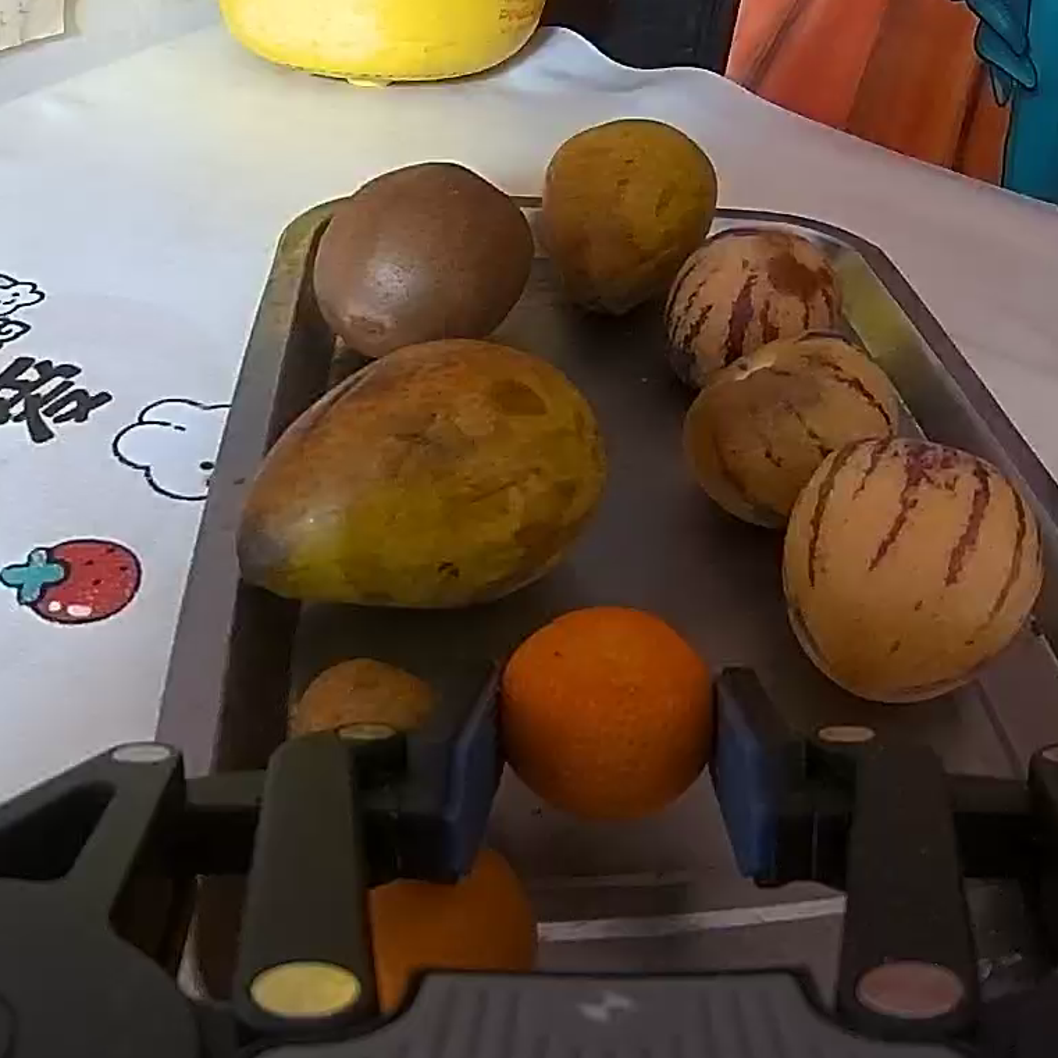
Scanning the image left to right, which of the small orange fruit at (609, 697) or the yellow-green fruit at (446, 471) would the arm reach last?

the small orange fruit

If something were placed exactly halfway between the yellow-green fruit at (446, 471) and the small orange fruit at (609, 697), would it appear to the left of the yellow-green fruit at (446, 471)?

no

